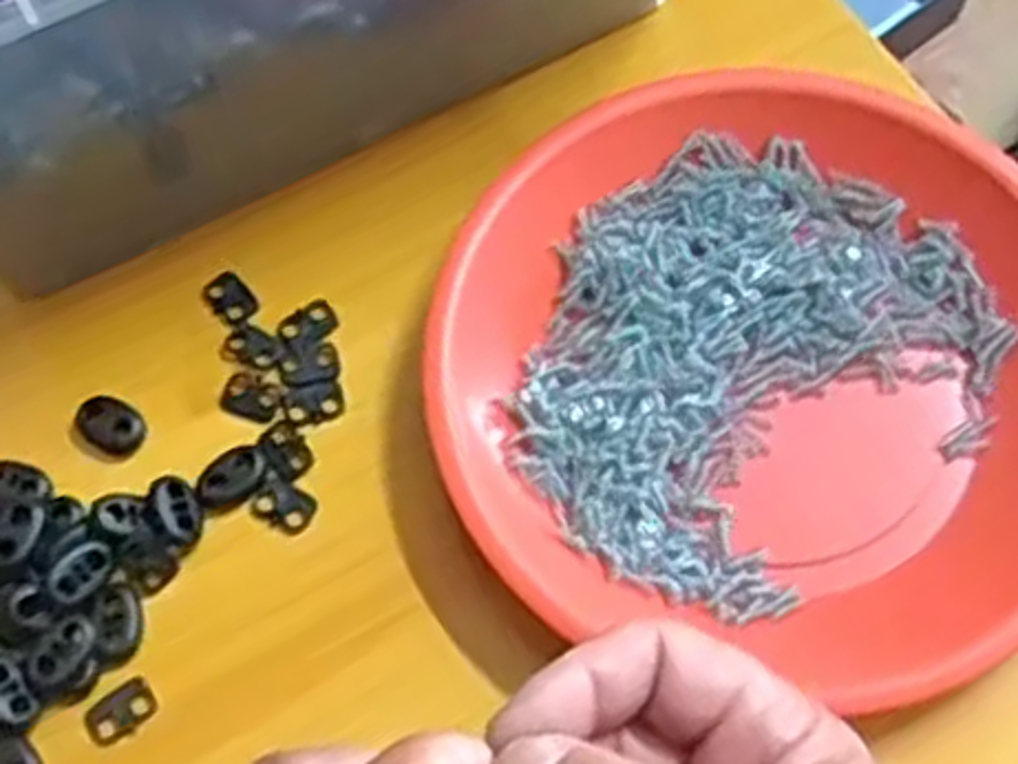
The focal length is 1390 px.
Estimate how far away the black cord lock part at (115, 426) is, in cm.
41.3
